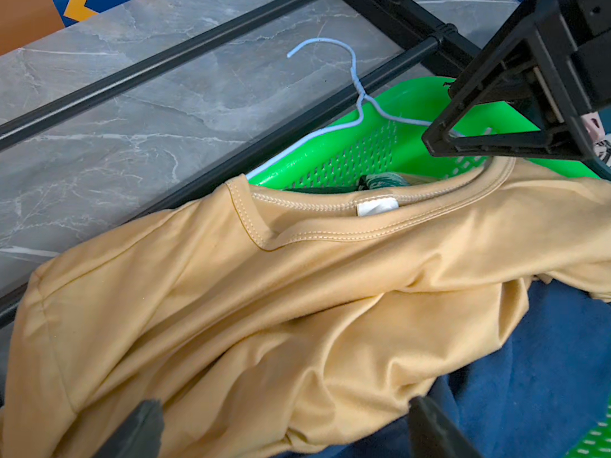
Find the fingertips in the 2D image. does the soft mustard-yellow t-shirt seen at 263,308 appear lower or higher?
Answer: higher
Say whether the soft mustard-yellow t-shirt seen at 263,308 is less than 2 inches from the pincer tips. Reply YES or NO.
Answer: NO
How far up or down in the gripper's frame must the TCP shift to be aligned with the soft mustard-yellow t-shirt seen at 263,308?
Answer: 1.5 inches down
